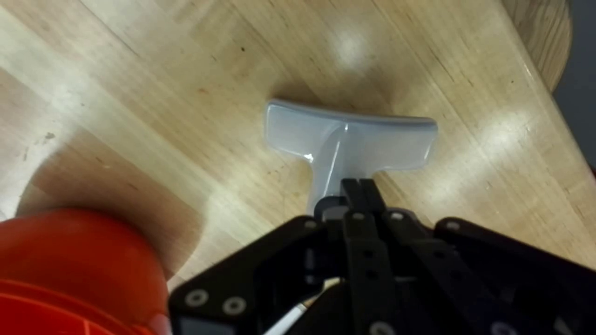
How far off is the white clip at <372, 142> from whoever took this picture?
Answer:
17.8 cm
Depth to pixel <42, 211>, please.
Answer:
20.7 cm
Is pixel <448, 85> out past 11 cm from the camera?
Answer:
Yep
